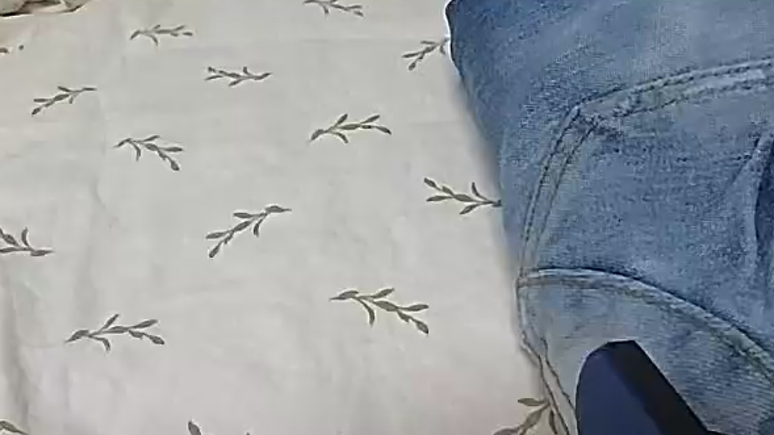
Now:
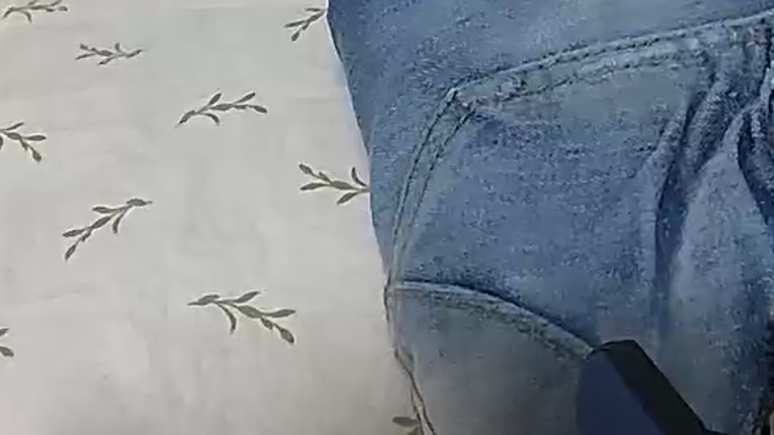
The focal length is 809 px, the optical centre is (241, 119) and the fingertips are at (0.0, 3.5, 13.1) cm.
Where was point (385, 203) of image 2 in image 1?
[518, 204]
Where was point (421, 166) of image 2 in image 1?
[551, 171]
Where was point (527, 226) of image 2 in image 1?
[647, 221]
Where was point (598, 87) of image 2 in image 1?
[701, 106]
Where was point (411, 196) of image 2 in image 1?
[543, 197]
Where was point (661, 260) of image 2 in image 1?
[762, 244]
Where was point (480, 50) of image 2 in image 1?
[599, 73]
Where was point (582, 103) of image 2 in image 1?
[689, 119]
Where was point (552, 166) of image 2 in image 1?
[665, 171]
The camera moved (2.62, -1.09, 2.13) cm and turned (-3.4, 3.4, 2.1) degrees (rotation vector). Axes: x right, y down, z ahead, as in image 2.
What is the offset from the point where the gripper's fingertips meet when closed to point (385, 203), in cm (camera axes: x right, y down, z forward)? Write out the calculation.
In image 1: (518, 204)
Lens distortion: too large to triangulate
Depth ≈ 18.5 cm
Right of the camera = (x − centre x) × depth ÷ focal length = (385 − 241) × 18.5 ÷ 809 = 3.3 cm
Down from the camera = (y − centre y) × depth ÷ focal length = (203 − 119) × 18.5 ÷ 809 = 1.9 cm
From the fingertips = (right, down, depth) − fingertips = (3.3, 1.9, 18.5) − (0.0, 3.5, 13.1) = (3.3, -1.6, 5.4) cm
Would the fingertips close on that exact spot? no
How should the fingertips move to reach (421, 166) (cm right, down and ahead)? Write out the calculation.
In image 1: (551, 171)
Lens distortion: too large to triangulate
Depth ≈ 17.0 cm
Right of the camera = (x − centre x) × depth ÷ focal length = (421 − 241) × 17.0 ÷ 809 = 3.8 cm
Down from the camera = (y − centre y) × depth ÷ focal length = (166 − 119) × 17.0 ÷ 809 = 1.0 cm
From the fingertips = (right, down, depth) − fingertips = (3.8, 1.0, 17.0) − (0.0, 3.5, 13.1) = (3.8, -2.5, 3.9) cm
Would the fingertips close on that exact spot? no
